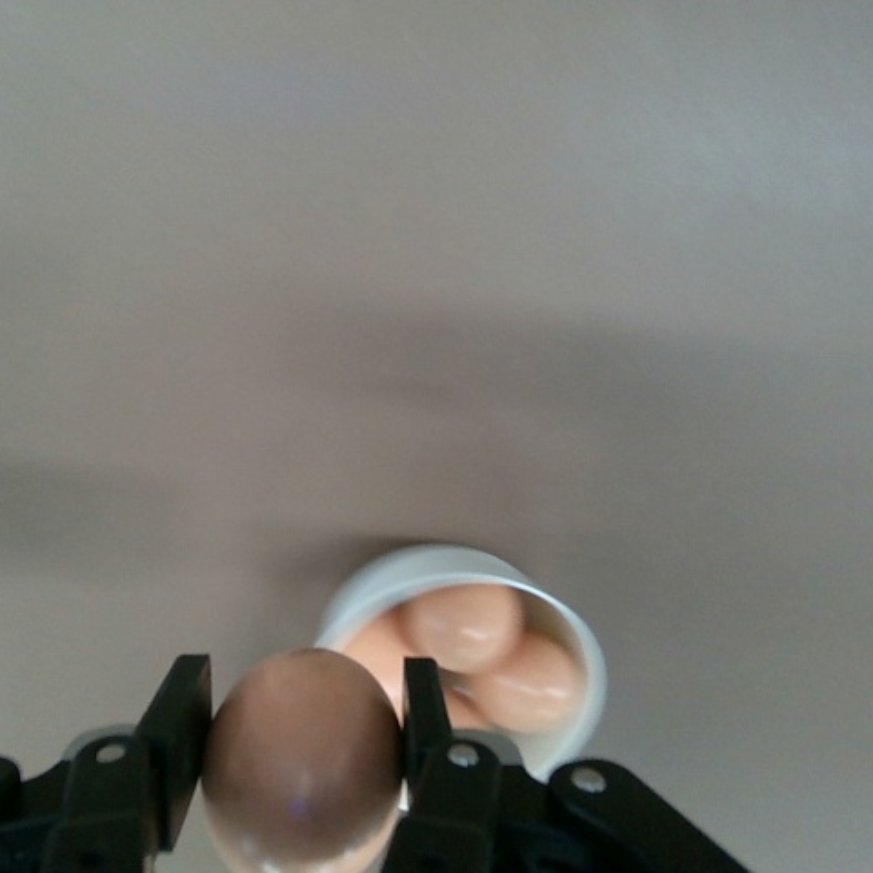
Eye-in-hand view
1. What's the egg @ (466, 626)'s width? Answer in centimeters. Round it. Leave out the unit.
5
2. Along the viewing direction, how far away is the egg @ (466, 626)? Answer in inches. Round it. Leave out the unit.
10
